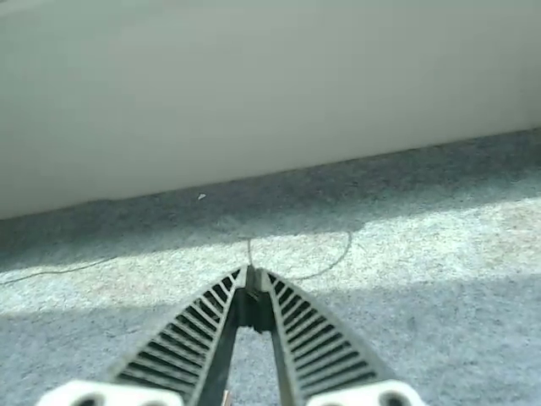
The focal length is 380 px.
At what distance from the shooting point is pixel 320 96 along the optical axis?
0.415 metres

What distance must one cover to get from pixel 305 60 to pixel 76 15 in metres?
0.232

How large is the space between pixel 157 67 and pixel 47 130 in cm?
17.1

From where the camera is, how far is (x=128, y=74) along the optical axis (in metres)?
0.414

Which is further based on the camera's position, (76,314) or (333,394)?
(76,314)

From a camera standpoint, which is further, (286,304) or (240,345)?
(240,345)

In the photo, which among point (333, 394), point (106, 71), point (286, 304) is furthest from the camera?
point (106, 71)

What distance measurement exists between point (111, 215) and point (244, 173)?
17.9 centimetres

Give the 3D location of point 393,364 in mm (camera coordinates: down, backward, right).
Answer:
(96, -228, 68)

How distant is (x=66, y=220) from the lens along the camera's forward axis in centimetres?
50.6

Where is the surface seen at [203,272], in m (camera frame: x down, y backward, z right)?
(0.063, -0.346, -0.070)

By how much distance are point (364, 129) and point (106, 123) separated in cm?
30.3

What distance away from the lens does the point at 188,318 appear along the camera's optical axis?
0.322 ft

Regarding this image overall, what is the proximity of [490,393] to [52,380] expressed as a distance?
292 millimetres

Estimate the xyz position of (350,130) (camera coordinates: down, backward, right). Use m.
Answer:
(-0.084, -0.438, 0.081)

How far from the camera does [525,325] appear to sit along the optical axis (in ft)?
0.756

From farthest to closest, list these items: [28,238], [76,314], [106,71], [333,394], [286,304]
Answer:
[28,238] → [106,71] → [76,314] → [286,304] → [333,394]

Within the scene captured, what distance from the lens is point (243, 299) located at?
115mm

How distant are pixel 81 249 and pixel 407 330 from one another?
1.187 ft

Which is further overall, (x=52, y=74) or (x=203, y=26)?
(x=52, y=74)

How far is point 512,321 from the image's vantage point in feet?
0.767

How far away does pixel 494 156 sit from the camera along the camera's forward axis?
0.393 m

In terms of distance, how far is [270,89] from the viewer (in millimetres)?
414
